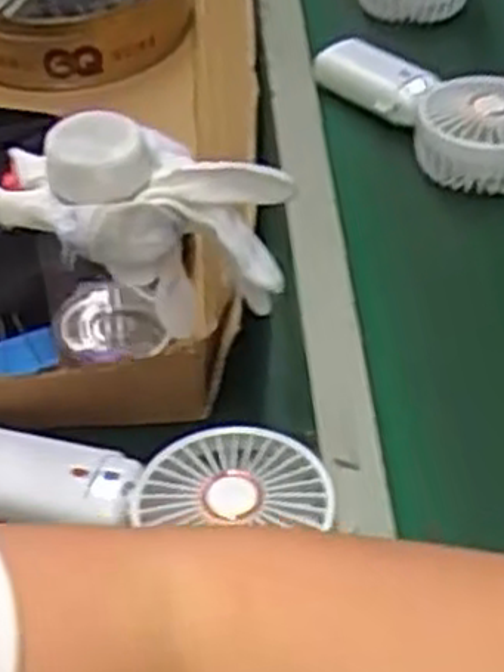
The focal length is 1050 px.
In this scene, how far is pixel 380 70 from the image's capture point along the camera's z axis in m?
0.738

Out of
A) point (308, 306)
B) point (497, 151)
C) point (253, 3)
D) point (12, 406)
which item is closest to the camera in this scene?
point (12, 406)

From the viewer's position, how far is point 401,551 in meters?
0.251

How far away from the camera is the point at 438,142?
26.80 inches

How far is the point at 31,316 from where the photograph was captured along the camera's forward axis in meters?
0.536

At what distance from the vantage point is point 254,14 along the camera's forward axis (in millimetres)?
838

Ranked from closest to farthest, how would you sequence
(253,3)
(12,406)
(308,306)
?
(12,406) < (308,306) < (253,3)

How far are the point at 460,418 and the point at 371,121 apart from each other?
0.223 metres

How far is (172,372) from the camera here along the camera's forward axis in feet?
1.629

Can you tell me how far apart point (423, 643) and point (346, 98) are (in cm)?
57.3

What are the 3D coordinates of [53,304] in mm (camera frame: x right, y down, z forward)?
(-100, -15, 528)

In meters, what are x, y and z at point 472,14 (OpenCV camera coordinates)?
(0.171, -0.249, 0.871)

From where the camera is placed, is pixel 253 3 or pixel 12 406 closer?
pixel 12 406

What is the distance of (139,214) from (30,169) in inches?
2.25

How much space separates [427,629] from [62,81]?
57.2 centimetres

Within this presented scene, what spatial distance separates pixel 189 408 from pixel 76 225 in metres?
0.122

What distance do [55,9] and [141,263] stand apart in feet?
1.083

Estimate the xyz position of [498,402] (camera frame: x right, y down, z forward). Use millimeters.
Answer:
(180, 49, 775)

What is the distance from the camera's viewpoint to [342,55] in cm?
74.9

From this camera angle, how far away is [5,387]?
1.585 ft

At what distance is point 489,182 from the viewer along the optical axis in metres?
0.695

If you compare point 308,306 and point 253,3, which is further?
point 253,3

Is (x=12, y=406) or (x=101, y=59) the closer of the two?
(x=12, y=406)
